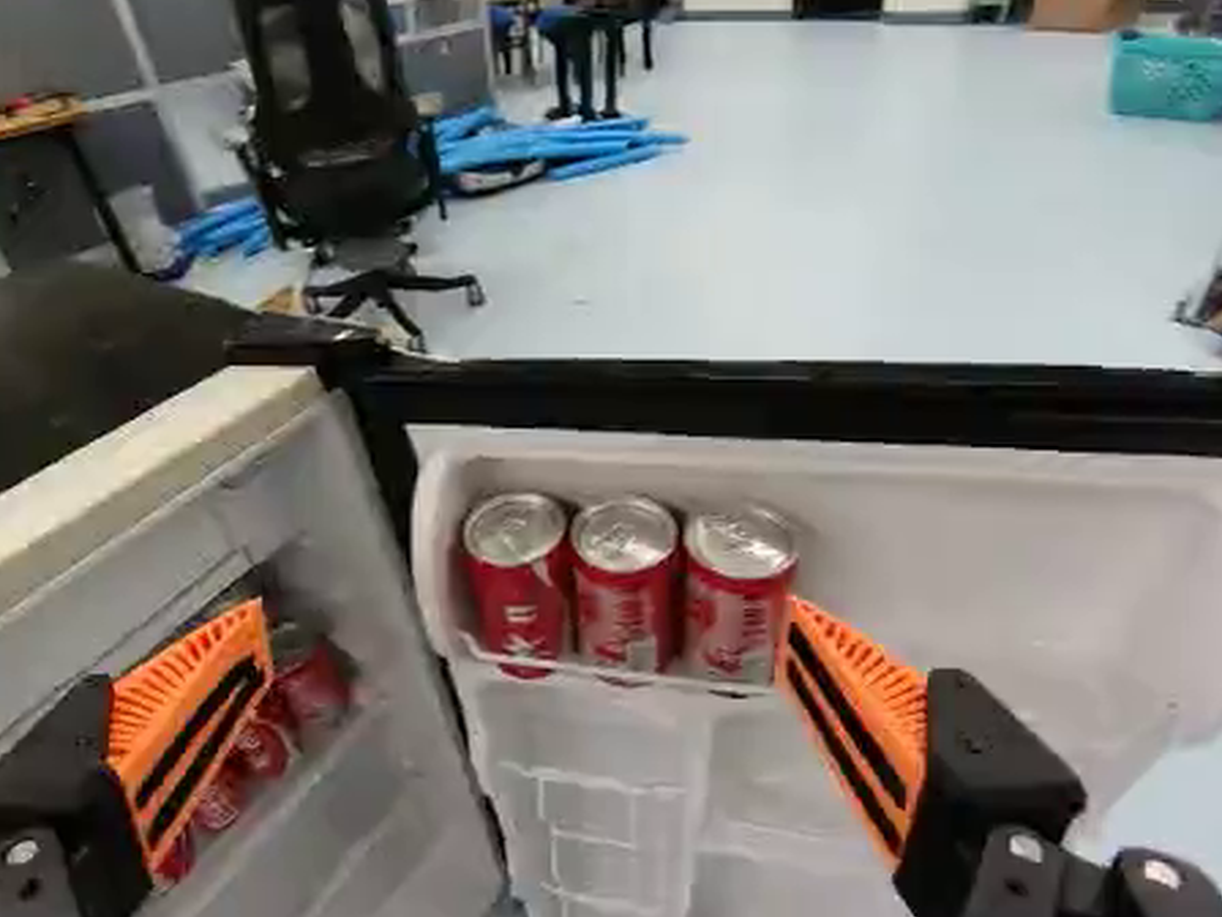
The tall can @ column 628, row 536 is approximately 0.050 meters in width.
From one end to the other, the tall can @ column 628, row 536 is roughly 0.093 meters.
For the tall can @ column 628, row 536 versus the teal basket @ column 1166, row 77, closer to the camera is the tall can.
